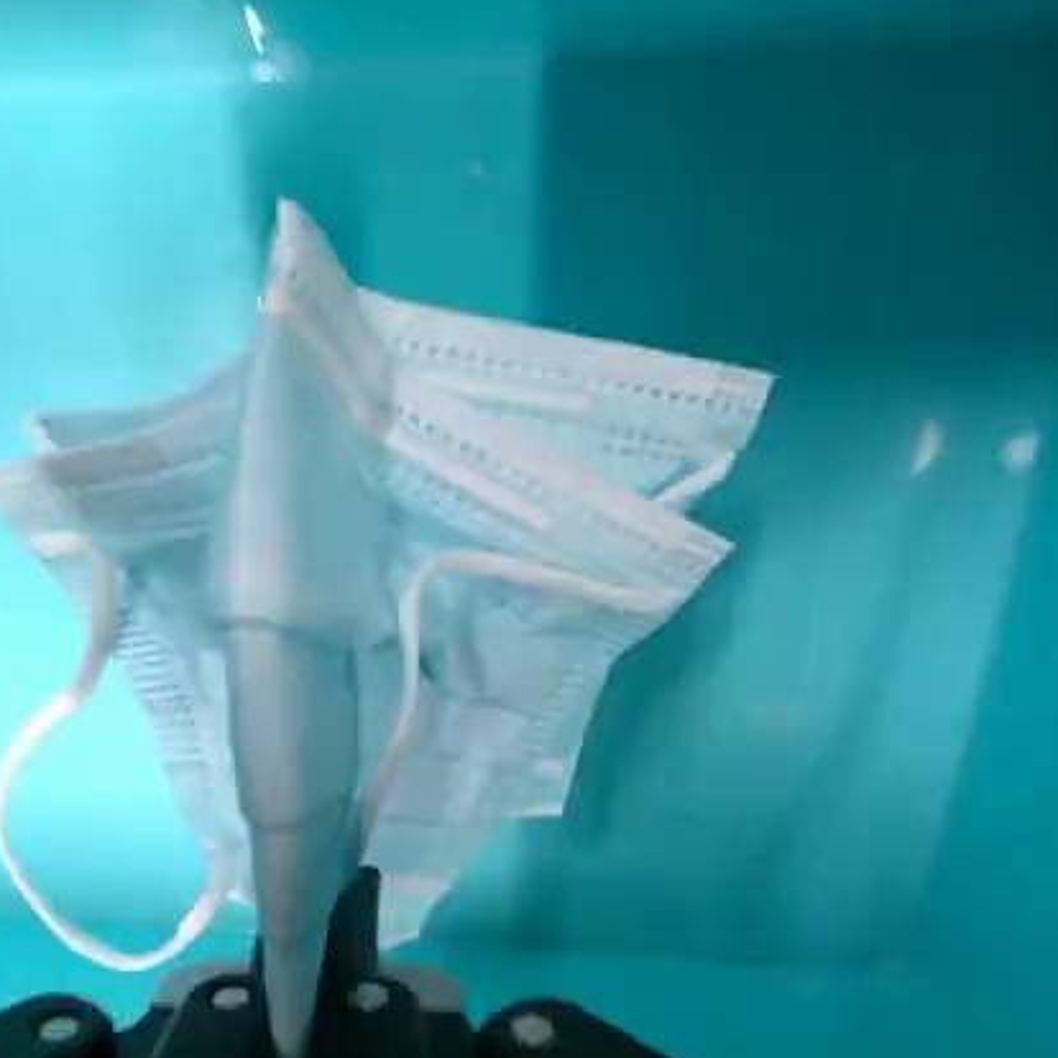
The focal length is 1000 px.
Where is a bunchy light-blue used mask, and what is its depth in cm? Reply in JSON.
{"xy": [369, 563], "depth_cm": 13.4}
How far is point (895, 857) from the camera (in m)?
0.243
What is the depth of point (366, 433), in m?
0.134
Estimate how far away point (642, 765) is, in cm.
24.0
